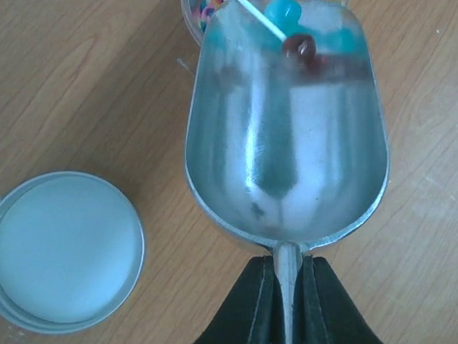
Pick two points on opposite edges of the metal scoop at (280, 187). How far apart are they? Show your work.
Actual size: about 5.6 cm
Opposite edges: (191, 187), (385, 187)
Size in the image = 385 - 191 = 194 px
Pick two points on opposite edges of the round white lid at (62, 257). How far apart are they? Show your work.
Actual size: about 8.7 cm
Opposite edges: (61, 172), (64, 331)
Size in the image = sqrt((64 - 61)^2 + (331 - 172)^2) = 159 px
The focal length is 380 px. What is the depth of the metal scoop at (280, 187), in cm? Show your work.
Distance = focal length * actual size / size in the image = 380 * 5.6 / 194 = 11.0 cm
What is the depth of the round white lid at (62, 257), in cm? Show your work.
Distance = focal length * actual size / size in the image = 380 * 8.7 / 159 = 20.8 cm
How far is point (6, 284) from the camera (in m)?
0.208
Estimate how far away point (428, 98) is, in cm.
24.7
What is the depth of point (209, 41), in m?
0.139
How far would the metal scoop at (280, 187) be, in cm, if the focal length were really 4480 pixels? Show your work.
Distance = focal length * actual size / size in the image = 4480 * 5.6 / 194 = 129.3 cm
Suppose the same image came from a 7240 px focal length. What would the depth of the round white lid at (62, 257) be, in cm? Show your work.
Distance = focal length * actual size / size in the image = 7240 * 8.7 / 159 = 396.2 cm
